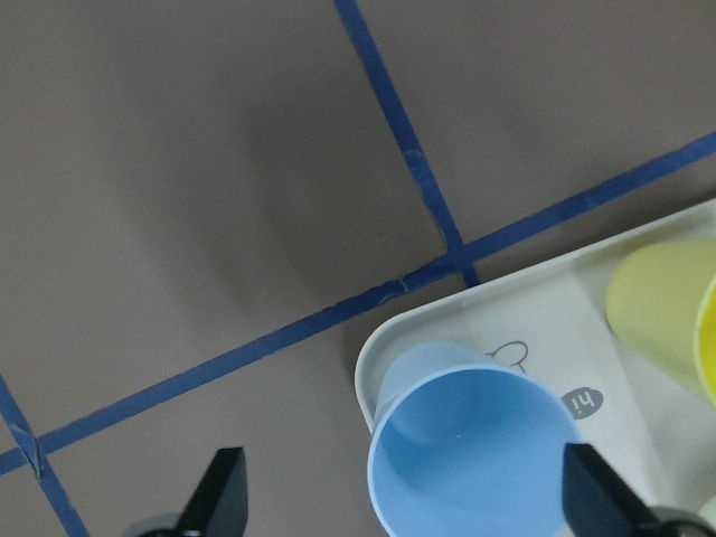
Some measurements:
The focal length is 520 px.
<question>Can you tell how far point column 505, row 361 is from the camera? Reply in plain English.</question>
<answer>Point column 505, row 361 lies at roughly 0.259 meters from the camera.</answer>
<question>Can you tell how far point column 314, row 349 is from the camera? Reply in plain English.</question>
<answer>Point column 314, row 349 lies at roughly 0.257 meters from the camera.</answer>
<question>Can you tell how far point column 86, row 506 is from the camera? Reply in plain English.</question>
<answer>Point column 86, row 506 lies at roughly 0.259 meters from the camera.</answer>
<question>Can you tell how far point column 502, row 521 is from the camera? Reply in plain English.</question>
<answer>Point column 502, row 521 lies at roughly 0.197 meters from the camera.</answer>
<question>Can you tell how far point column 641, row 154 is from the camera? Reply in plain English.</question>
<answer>Point column 641, row 154 lies at roughly 0.256 meters from the camera.</answer>
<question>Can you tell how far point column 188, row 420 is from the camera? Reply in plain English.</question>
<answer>Point column 188, row 420 lies at roughly 0.258 meters from the camera.</answer>
